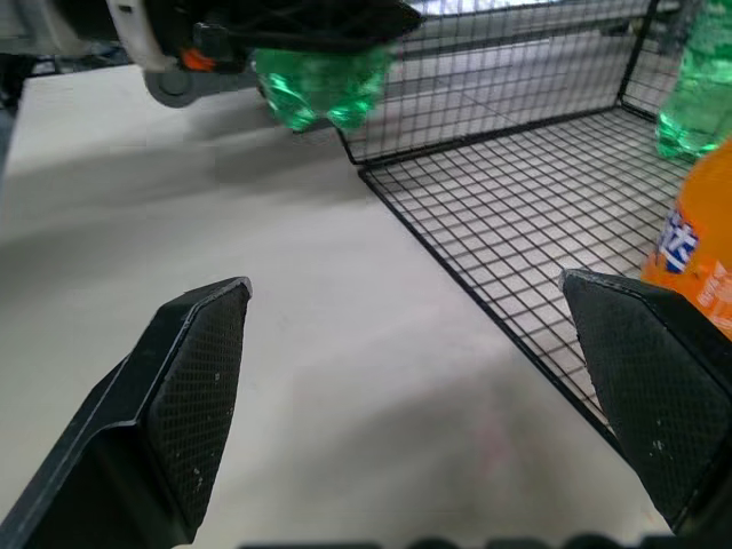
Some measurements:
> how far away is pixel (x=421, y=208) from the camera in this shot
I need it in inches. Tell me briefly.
Seen from the camera, pixel (x=421, y=208) lies at a depth of 11.2 inches.
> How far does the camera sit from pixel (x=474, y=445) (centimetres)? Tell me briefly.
The z-distance from the camera to pixel (x=474, y=445) is 16.2 centimetres.
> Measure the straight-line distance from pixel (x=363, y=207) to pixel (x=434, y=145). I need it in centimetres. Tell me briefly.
distance from pixel (x=363, y=207) to pixel (x=434, y=145) is roughly 9.9 centimetres
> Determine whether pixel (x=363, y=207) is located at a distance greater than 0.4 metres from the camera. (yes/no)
No.
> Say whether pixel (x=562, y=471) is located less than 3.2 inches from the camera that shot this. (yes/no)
No.
